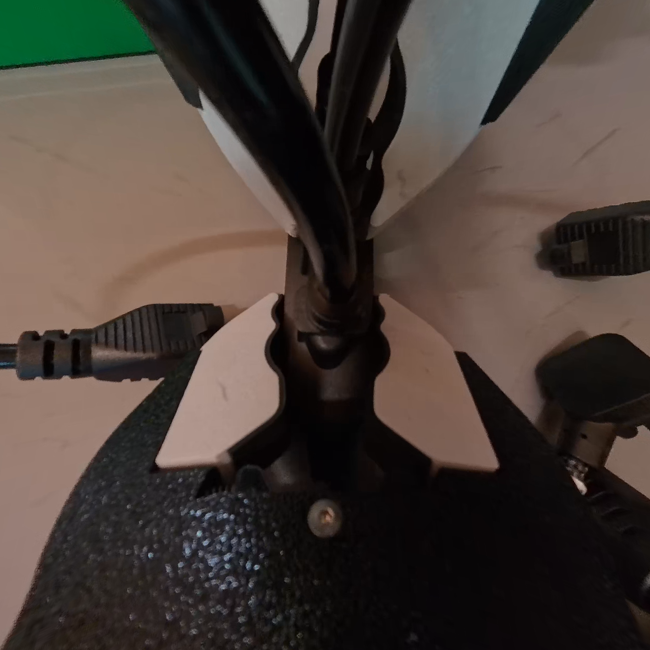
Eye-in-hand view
1. Measure how much further back pixel column 45, row 209 is relative to pixel column 337, row 486.
5.0 cm
2. For this image, determine the depth of pixel column 108, row 461.
6.2 cm
3. Could you estimate how far pixel column 508, row 76 is from the camera?
6.3 cm
4. Depth reading at pixel column 84, row 46?
16.9 cm
5. distance from pixel column 282, row 278 to pixel column 84, row 46?
18.6 cm
6. Which is farther from the spot the photo was taken from, pixel column 282, row 278 or pixel column 266, row 427?
pixel column 282, row 278
7. how far apart pixel column 45, row 209 and pixel column 508, row 76
21.8 cm
8. How long would a straight line from pixel column 108, row 461 to pixel column 337, row 486 be?
7.7 cm
